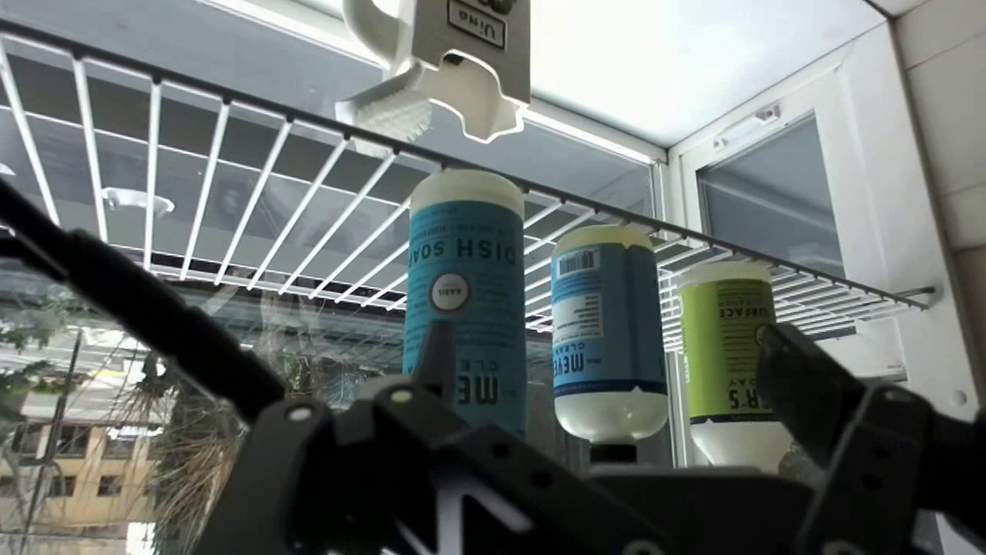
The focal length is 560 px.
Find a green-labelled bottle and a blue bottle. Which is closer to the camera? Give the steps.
Green-labelled bottle: at (728, 340), depth ≈ 39.5 cm
Blue bottle: at (608, 308), depth ≈ 32.7 cm
Compare the depths: 32.7 < 39.5
Closer to the camera: blue bottle
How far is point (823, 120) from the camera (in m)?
0.677
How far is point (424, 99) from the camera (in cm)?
45.1
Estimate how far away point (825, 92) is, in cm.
68.1
